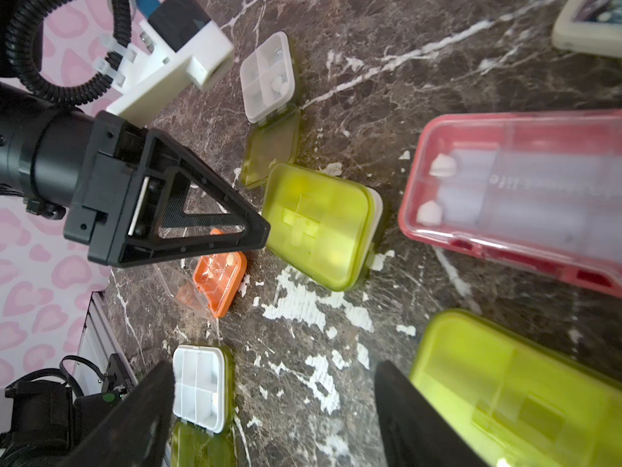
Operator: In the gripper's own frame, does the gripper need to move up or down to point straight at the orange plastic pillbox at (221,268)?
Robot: You'd move down.
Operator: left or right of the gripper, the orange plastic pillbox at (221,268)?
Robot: The answer is left.
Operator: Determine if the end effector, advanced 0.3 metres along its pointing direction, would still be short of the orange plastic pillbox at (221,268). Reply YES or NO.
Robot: NO
